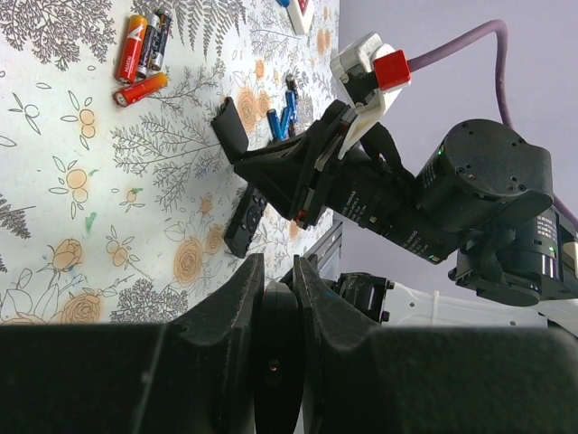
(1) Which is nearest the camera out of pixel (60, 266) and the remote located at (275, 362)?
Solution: The remote located at (275, 362)
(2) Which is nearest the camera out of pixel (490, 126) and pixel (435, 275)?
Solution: Pixel (490, 126)
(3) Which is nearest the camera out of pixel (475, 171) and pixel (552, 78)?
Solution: Pixel (475, 171)
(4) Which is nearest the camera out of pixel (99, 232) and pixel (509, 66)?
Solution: Pixel (99, 232)
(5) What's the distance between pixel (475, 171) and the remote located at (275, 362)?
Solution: Around 0.177 metres
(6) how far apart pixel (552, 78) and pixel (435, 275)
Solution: Around 0.424 metres
